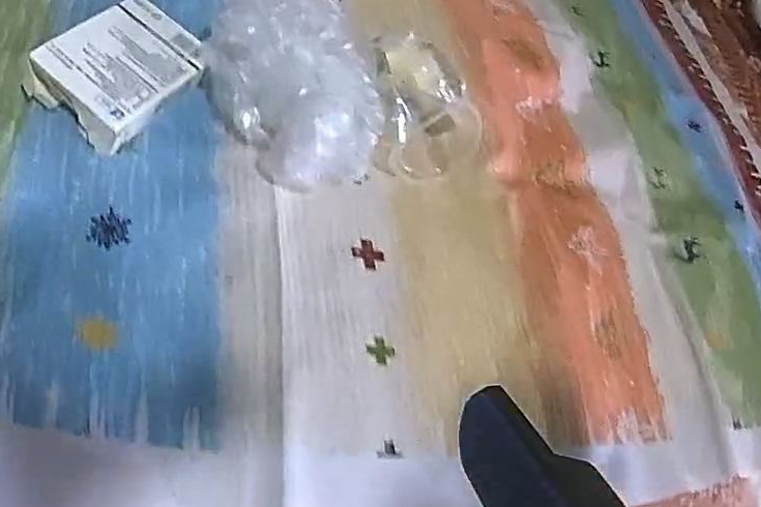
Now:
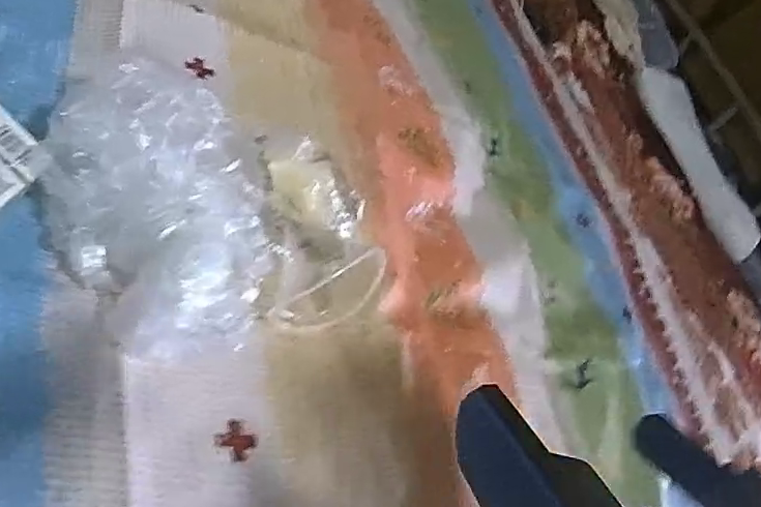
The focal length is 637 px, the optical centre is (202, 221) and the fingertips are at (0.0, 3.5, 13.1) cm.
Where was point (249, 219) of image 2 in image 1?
[367, 87]
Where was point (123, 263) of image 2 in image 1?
[272, 121]
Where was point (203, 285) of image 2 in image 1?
[332, 129]
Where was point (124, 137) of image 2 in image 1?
[266, 29]
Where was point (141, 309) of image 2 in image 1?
[286, 149]
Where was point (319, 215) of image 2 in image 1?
[429, 92]
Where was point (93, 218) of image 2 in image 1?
[249, 87]
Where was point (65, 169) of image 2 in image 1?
[226, 57]
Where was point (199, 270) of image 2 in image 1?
[328, 117]
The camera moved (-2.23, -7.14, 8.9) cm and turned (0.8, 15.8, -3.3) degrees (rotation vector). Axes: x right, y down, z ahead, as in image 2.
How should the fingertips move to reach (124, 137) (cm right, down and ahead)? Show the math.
Match in image 1: (266, 29)
Lens distortion: too large to triangulate
Depth by eye ≈ 26.5 cm
Right of the camera = (x − centre x) × depth ÷ focal length = (124 − 202) × 26.5 ÷ 637 = -3.2 cm
Down from the camera = (y − centre y) × depth ÷ focal length = (137 − 221) × 26.5 ÷ 637 = -3.5 cm
From the fingertips = (right, down, depth) − fingertips = (-3.2, -3.5, 26.5) − (0.0, 3.5, 13.1) = (-3.2, -7.0, 13.4) cm
Between the fingers? no
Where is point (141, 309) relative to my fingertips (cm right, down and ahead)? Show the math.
Match in image 1: (286, 149)
Lens distortion: small
Corrected for the turn = (286, 149) rotated by (-0.8, -15.8, 3.3) degrees = (113, 158)
Shift in y = 158 − 309 = -151 px
Pixels from centre = 158 − 221 = -63 px
Depth = (focal length × move down − pixels from centre × move ahead) ÷ shift = (637 × (-7.14) − (-63) × 8.9) ÷ (-151) = (-4548.18 − (-560.7)) ÷ (-151) = -3987.48 ÷ (-151) = 26.4 cm
Right of the camera = (x − centre x) × depth ÷ focal length = (141 − 202) × 26.4 ÷ 637 = -2.5 cm
Down from the camera = (y − centre y) × depth ÷ focal length = (309 − 221) × 26.4 ÷ 637 = 3.6 cm
From the fingertips = (right, down, depth) − fingertips = (-2.5, 3.6, 26.4) − (0.0, 3.5, 13.1) = (-2.5, 0.1, 13.3) cm
Between the fingers? no
